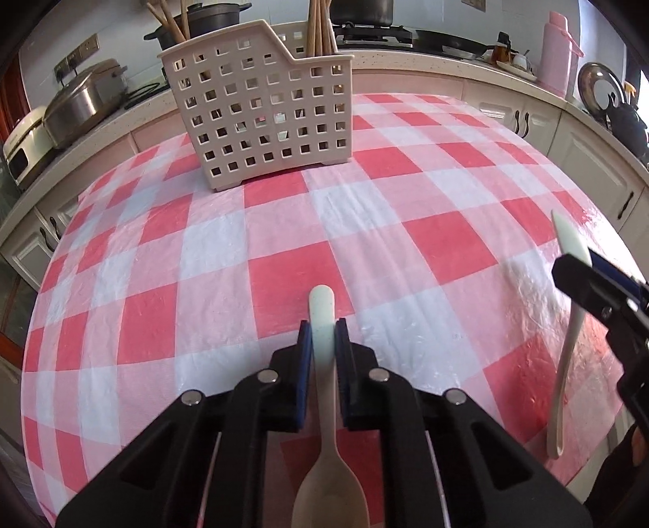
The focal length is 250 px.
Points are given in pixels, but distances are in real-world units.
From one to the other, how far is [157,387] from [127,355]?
3.9cm

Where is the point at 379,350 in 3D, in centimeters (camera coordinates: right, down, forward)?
(2.9, 4.3, 12.4)

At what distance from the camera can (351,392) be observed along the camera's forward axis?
0.073 metres

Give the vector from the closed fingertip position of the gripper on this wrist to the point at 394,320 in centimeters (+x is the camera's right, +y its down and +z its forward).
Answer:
(3.9, -0.5, 0.3)

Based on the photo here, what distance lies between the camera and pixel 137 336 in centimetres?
13.5

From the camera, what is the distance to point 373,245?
0.166 metres

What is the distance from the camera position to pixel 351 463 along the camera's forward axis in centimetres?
9.1

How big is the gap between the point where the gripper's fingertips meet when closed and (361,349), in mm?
36

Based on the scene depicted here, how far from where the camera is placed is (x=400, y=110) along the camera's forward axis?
0.335 metres

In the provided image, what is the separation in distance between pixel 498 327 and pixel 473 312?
0.065 ft

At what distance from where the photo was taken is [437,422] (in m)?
0.063

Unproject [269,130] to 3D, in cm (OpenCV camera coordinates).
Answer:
(-4.6, -11.6, 18.6)

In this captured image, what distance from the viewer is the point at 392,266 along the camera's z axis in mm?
155

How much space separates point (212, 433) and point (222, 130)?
21.1 centimetres

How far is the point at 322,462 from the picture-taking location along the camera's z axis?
0.293ft

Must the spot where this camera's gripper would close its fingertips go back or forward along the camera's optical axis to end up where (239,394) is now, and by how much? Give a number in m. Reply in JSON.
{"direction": "back", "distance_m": 0.063}

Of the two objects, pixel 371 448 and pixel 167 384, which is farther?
pixel 167 384

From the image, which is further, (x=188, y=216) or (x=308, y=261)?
(x=188, y=216)

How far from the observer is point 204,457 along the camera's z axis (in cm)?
5.3

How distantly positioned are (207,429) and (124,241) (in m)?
0.232

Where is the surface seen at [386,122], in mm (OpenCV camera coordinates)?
(88, -202, 300)

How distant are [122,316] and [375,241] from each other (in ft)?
0.661

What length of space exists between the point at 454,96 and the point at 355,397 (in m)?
0.647

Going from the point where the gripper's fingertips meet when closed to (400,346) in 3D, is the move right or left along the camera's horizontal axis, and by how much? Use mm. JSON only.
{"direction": "right", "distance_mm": 41}

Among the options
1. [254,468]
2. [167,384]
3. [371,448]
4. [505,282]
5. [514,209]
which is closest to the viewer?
[254,468]

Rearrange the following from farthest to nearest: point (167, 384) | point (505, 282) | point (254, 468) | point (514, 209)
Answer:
point (514, 209), point (505, 282), point (167, 384), point (254, 468)

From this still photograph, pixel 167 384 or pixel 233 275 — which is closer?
pixel 167 384
